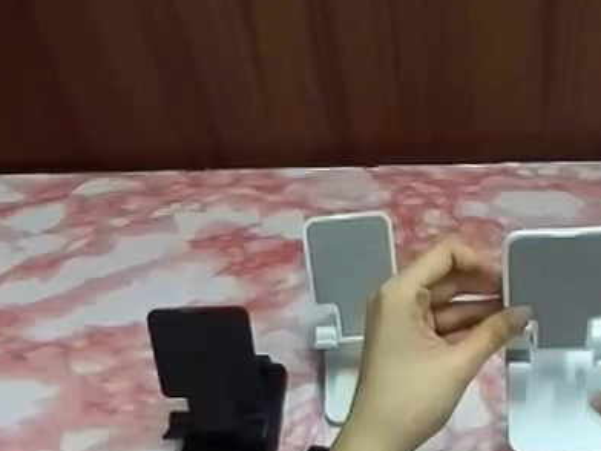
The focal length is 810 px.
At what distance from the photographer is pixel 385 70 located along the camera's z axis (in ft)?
2.54

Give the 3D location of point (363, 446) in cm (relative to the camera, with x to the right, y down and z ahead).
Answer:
(3.2, 11.1, 40.1)

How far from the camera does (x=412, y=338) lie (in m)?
0.41

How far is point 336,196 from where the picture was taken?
795mm

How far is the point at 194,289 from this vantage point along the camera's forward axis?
73.6 cm

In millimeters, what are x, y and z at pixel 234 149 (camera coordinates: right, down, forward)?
(-64, -77, 864)

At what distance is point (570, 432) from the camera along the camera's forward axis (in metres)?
0.45

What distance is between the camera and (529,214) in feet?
2.43

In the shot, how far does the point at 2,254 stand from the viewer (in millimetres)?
809

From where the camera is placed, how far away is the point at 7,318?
29.44 inches

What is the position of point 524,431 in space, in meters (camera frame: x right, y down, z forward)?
(0.132, 0.121, 0.454)

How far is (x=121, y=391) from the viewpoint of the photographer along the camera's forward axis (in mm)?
667
